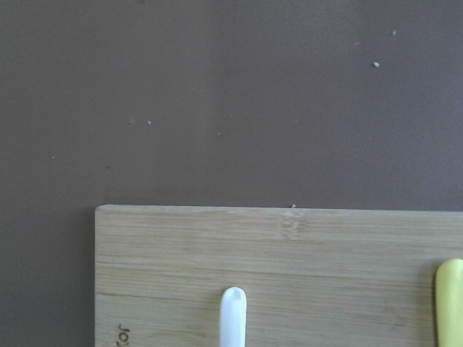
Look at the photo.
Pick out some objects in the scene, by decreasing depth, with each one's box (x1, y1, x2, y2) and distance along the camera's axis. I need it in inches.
1. wooden cutting board: [95, 205, 463, 347], 8.5 in
2. white handle utensil: [220, 287, 247, 347], 8.4 in

